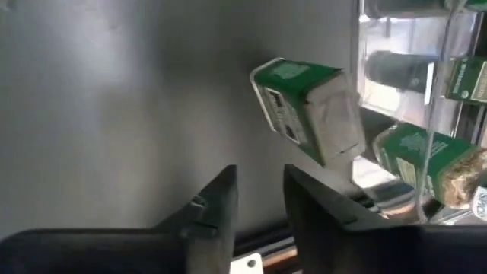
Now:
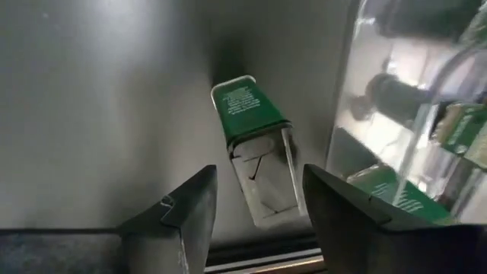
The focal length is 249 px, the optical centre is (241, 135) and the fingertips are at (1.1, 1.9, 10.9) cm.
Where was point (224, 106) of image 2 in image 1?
[275, 78]
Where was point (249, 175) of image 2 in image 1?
[320, 117]
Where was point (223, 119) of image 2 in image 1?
[278, 87]
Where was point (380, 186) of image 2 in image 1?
[406, 138]
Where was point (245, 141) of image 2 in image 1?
[313, 89]
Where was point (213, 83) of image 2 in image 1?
[247, 71]
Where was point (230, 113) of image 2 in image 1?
[287, 78]
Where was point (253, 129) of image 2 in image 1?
[317, 80]
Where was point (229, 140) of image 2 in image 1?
[299, 92]
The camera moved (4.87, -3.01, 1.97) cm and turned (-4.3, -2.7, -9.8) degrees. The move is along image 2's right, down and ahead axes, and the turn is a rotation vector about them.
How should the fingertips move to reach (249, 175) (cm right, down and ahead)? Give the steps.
Match in image 1: (320, 117)
Lens distortion: small
With the camera's turn undone = (320, 117) rotated by (4.3, 2.7, 9.8) degrees = (337, 113)
Disparity in x = 337 - 249 = 88 px
Pixels from centre = 337 - 241 = 96 px
Depth = (focal length × move right - pixels from centre × move ahead) / disparity = (249 × 4.87 - 96 × 1.97) / 88 = (1212.63 - 189.12) / 88 = 1023.51 / 88 = 11.6 cm
Right of the camera = (x - centre x) × depth / focal length = (249 - 241) × 11.6 / 249 = 0.4 cm
Down from the camera = (y - centre y) × depth / focal length = (175 - 135) × 11.6 / 249 = 1.9 cm
From the fingertips = (right, down, depth) - fingertips = (0.4, 1.9, 11.6) - (1.1, 1.9, 10.9) = (-0.7, 0.0, 0.7) cm
If I closed now, would that point be between the fingertips? maybe
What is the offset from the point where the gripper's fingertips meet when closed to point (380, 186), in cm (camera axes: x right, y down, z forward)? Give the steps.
Match in image 1: (406, 138)
Lens distortion: small
With the camera's turn undone = (406, 138) rotated by (4.3, 2.7, 9.8) degrees = (422, 149)
Disparity in x = 422 - 380 = 42 px
Pixels from centre = 422 - 241 = 181 px
Depth = (focal length × move right - pixels from centre × move ahead) / disparity = (249 × 4.87 - 181 × 1.97) / 42 = (1212.63 - 356.57) / 42 = 856.06 / 42 = 20.4 cm
Right of the camera ≈ 11.6 cm
Down from the camera ≈ 4.3 cm
From the fingertips = (right, down, depth) - fingertips = (11.6, 4.3, 20.4) - (1.1, 1.9, 10.9) = (10.5, 2.4, 9.5) cm
If I closed now, would that point be between the fingertips? no
